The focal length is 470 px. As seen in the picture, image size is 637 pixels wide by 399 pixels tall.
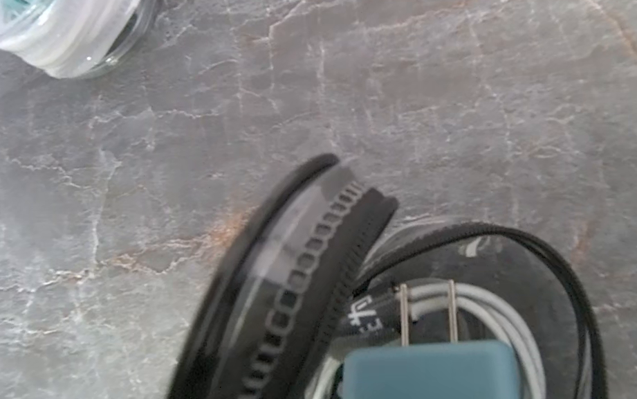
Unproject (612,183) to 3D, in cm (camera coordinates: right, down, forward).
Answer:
(8.8, -0.5, 12.5)

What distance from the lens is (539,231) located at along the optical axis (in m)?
0.132

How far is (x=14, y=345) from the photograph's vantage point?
0.221 metres

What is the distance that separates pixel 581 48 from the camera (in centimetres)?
13.6

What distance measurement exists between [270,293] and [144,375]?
0.439 feet

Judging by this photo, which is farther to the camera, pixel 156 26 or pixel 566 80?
pixel 156 26

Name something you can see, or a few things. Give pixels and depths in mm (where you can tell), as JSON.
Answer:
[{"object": "coiled white cable", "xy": [522, 336]}, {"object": "lid", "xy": [295, 273]}, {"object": "open black-rimmed case", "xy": [595, 380], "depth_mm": 115}]

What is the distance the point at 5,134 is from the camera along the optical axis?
9.89 inches

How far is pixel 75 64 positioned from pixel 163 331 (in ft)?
0.366

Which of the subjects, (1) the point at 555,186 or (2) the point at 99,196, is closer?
(1) the point at 555,186

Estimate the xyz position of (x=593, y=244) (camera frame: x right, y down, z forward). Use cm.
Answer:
(8.1, 1.2, 12.4)

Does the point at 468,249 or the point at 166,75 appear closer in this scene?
the point at 468,249

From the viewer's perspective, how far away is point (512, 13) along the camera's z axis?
0.149 metres

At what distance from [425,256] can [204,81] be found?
0.116 meters

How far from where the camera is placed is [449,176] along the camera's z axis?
0.487 ft

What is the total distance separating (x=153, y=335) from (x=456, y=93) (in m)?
0.140

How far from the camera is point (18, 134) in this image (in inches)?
9.74

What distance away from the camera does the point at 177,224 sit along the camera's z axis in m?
0.195
